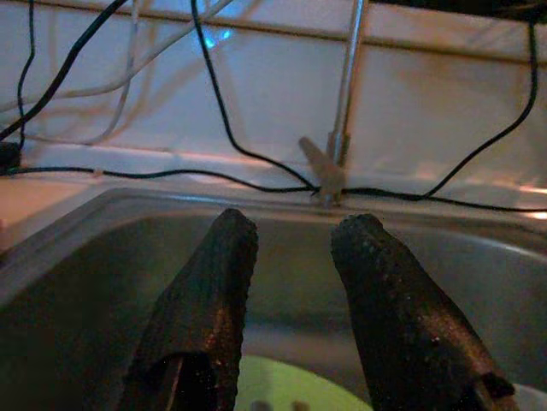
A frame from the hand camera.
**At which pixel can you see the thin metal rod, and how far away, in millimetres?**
346,85, 386 mm

